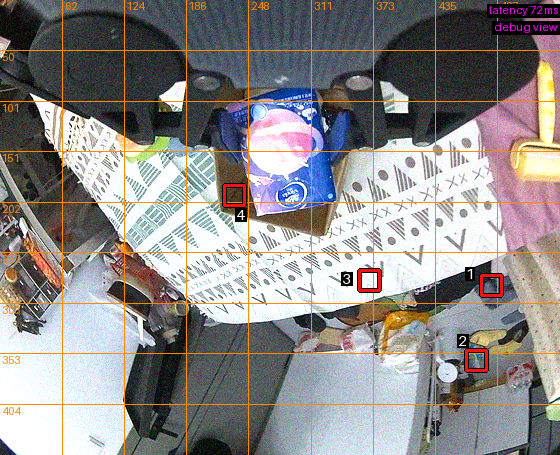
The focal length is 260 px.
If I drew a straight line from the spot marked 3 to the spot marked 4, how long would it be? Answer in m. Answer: 0.310 metres
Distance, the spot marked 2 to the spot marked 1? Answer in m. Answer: 0.605 metres
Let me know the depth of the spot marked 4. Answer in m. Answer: 0.370 metres
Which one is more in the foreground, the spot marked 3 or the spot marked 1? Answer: the spot marked 3
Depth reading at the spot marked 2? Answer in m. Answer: 1.072 metres
